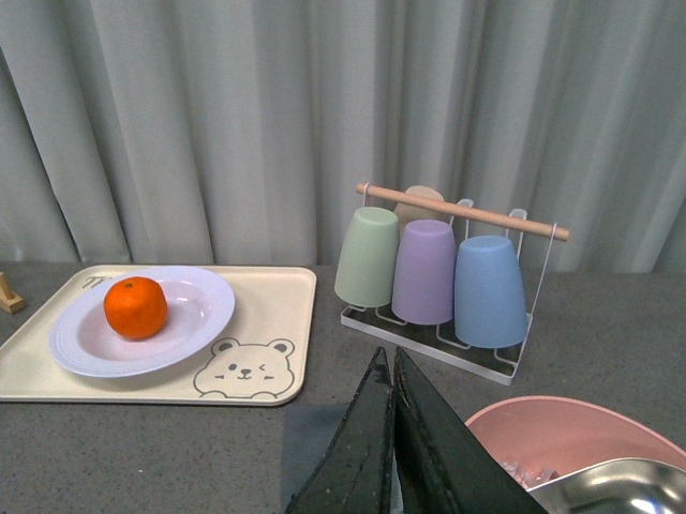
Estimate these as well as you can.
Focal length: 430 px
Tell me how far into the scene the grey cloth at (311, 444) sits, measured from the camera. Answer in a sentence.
The grey cloth at (311, 444) is at a depth of 41.4 cm.
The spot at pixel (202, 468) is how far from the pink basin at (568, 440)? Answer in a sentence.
distance from the pink basin at (568, 440) to the spot at pixel (202, 468) is roughly 33.0 cm
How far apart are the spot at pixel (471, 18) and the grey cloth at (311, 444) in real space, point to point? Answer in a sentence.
The segment joining the spot at pixel (471, 18) and the grey cloth at (311, 444) has a length of 55.3 cm.
